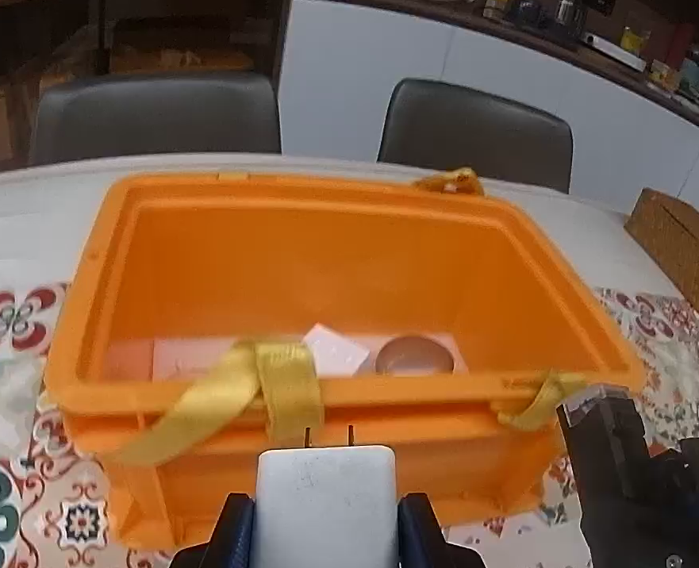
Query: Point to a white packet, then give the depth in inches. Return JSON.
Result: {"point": [336, 347], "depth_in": 14.4}
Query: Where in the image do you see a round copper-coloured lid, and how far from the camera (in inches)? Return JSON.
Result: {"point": [412, 354], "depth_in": 14.5}
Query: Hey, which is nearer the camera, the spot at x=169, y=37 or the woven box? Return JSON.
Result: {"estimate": "woven box"}
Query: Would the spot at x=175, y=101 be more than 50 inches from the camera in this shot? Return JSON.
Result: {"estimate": false}
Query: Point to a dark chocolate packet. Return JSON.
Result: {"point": null}
